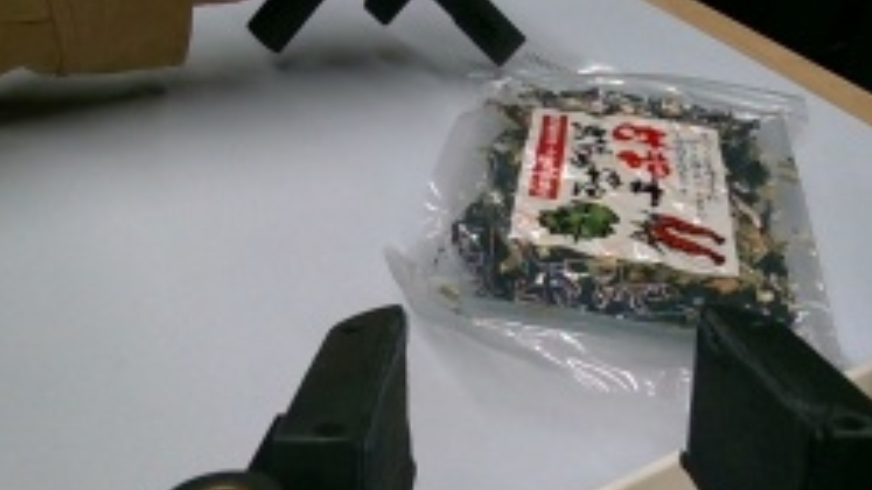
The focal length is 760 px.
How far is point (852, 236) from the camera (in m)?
0.369
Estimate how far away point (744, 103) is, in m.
0.432
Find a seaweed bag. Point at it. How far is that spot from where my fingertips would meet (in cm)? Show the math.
Where the fingertips would meet: pixel (545, 370), depth ≈ 11.2 cm
Seaweed bag: pixel (618, 204), depth ≈ 34.9 cm
Forward = object depth − fingertip depth = 34.9 − 11.2 = 23.7 cm
Right of the fingertips ≈ 5.2 cm
Down from the fingertips ≈ -5.9 cm
Total distance = √(forward² + right² + down²) = √(23.7² + 5.2² + (-5.9)²) = 25.0 cm
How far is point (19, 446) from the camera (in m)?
0.260
